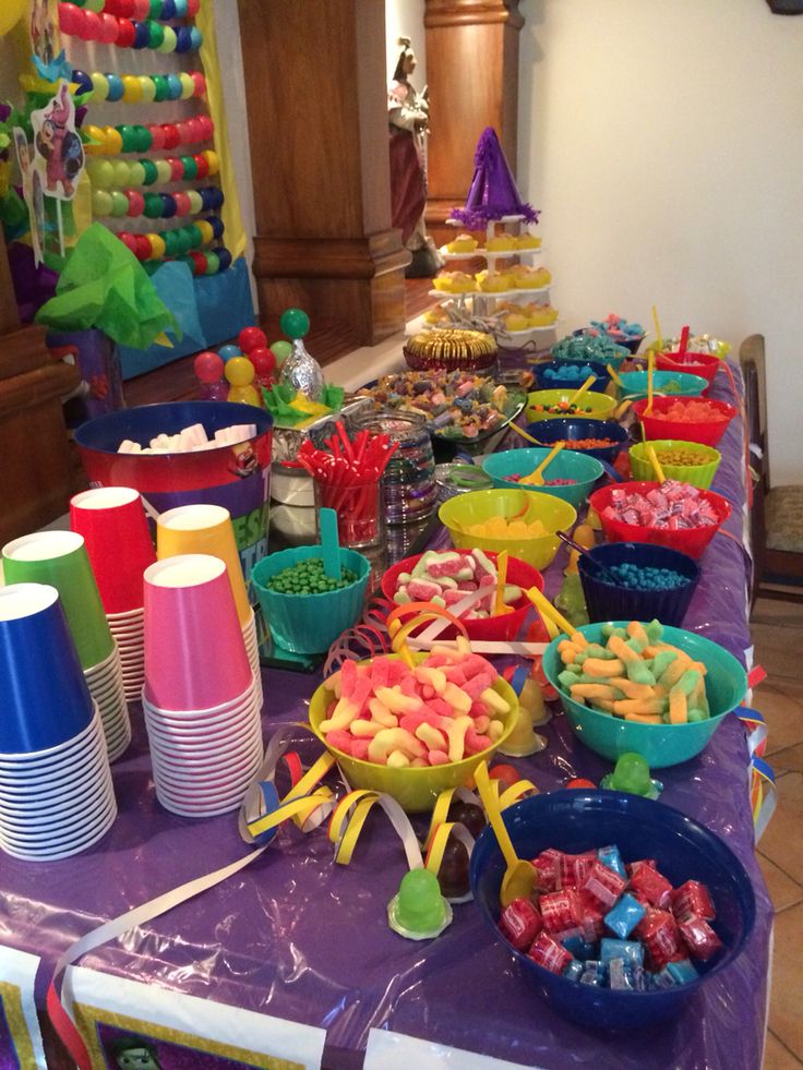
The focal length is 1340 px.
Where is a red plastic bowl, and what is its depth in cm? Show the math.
Pixel: (484, 624)
Opposite edges: (382, 580), (546, 635)
Apparent span = sqrt((546 - 382)**2 + (635 - 580)**2) = 173 px
Actual span ~ 15.7 cm
Depth = focal length * actual span / apparent span = 1340 * 15.7 / 173 = 121.6 cm
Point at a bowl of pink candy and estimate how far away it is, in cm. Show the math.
Pixel: (616, 905)
Opposite edges: (472, 853), (741, 953)
Apparent span = sqrt((741 - 472)**2 + (953 - 853)**2) = 287 px
Actual span ~ 18.9 cm
Depth = focal length * actual span / apparent span = 1340 * 18.9 / 287 = 88.2 cm
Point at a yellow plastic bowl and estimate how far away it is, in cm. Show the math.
Pixel: (410, 780)
Opposite edges: (330, 752), (493, 754)
Apparent span = sqrt((493 - 330)**2 + (754 - 752)**2) = 163 px
Actual span ~ 12.2 cm
Depth = focal length * actual span / apparent span = 1340 * 12.2 / 163 = 100.3 cm
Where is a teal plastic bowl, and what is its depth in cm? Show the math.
Pixel: (655, 736)
Opposite edges: (567, 717), (744, 693)
Apparent span = sqrt((744 - 567)**2 + (717 - 693)**2) = 179 px
Actual span ~ 14.1 cm
Depth = focal length * actual span / apparent span = 1340 * 14.1 / 179 = 105.6 cm
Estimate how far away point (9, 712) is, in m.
0.929
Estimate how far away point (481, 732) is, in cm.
102.6
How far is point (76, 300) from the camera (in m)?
1.434
